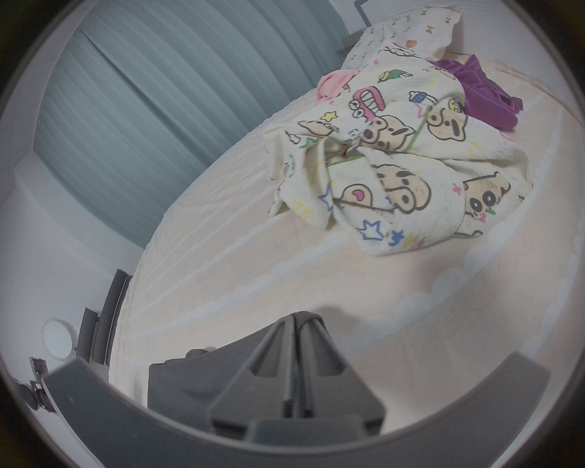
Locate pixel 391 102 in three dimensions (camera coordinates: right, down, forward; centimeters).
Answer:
(9.7, -13.0, 11.1)

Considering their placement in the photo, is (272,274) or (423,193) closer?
(423,193)

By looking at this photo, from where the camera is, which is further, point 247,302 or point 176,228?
point 176,228

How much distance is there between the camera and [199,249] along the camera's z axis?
0.287 meters

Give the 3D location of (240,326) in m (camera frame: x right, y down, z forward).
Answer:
(-0.051, 0.091, 0.139)

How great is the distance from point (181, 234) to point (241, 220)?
0.322 metres

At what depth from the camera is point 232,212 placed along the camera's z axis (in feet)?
0.947

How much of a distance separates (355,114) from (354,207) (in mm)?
122

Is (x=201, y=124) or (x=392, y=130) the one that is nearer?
(x=392, y=130)

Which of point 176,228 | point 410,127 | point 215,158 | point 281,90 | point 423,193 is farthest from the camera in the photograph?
point 215,158

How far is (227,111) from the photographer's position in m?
0.994

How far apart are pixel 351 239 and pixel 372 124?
0.100 m

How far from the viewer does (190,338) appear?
0.548 ft

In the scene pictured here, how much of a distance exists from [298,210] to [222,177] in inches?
18.93

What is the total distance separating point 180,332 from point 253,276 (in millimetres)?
164

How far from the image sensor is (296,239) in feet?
0.532

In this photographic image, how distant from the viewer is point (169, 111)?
855mm

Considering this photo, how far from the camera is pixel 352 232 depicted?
0.399ft

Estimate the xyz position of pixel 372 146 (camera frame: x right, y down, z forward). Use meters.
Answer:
(0.066, -0.072, 0.111)

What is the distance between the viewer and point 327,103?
0.175 m

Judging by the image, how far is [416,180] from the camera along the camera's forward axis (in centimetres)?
7.7

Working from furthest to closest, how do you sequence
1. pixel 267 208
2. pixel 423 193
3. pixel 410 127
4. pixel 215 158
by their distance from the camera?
pixel 215 158
pixel 267 208
pixel 410 127
pixel 423 193

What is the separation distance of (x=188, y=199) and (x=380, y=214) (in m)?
0.853
